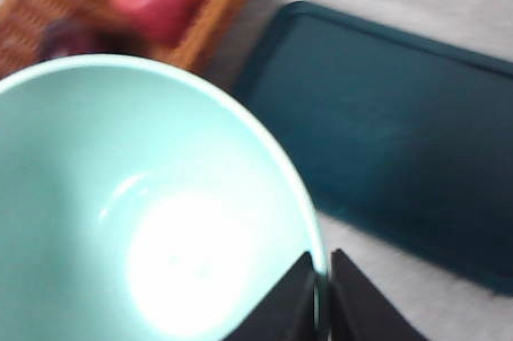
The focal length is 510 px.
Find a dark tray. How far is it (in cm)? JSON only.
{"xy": [436, 146], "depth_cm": 37.2}
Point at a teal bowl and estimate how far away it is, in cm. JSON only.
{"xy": [129, 209], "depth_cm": 17.8}
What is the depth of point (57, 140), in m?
0.159
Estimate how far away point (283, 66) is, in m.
0.426
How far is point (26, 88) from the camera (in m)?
0.137
